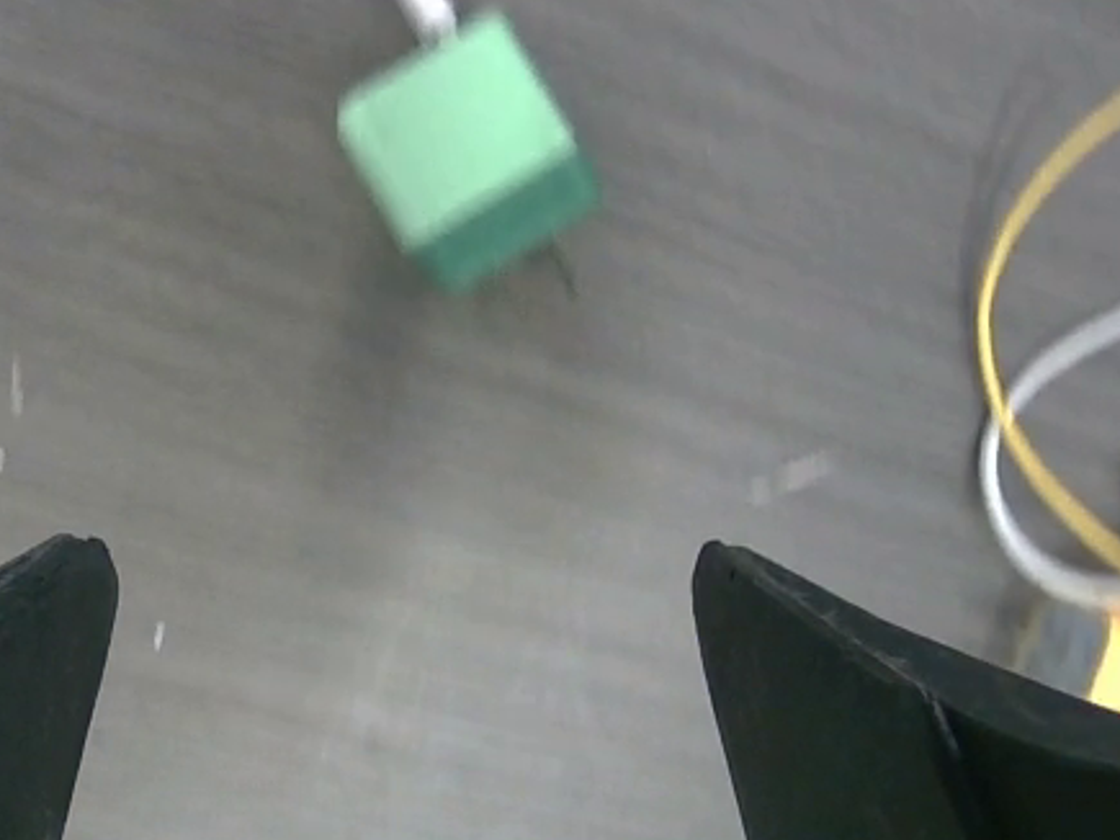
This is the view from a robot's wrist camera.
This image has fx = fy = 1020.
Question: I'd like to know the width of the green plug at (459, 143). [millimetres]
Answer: 41 millimetres

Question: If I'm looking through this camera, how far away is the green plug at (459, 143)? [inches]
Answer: 8.0 inches

